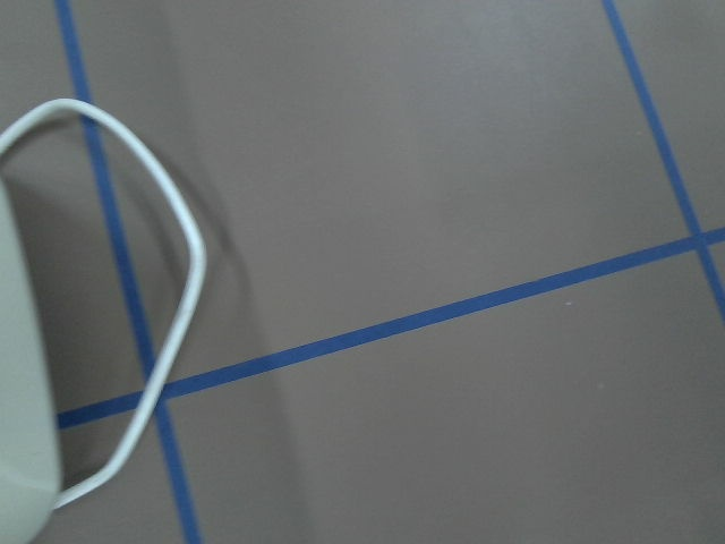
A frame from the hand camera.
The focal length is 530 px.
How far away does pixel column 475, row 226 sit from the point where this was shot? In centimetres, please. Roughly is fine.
38
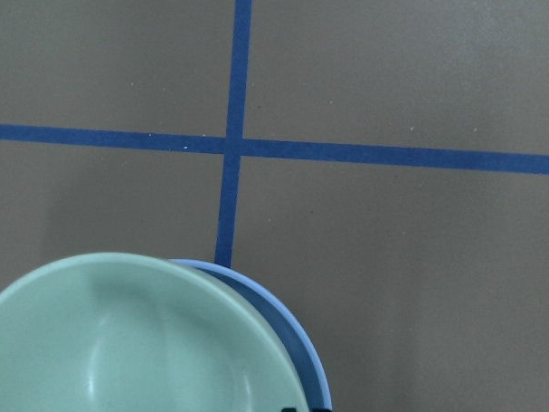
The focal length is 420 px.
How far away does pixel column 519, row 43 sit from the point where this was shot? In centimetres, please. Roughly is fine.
22
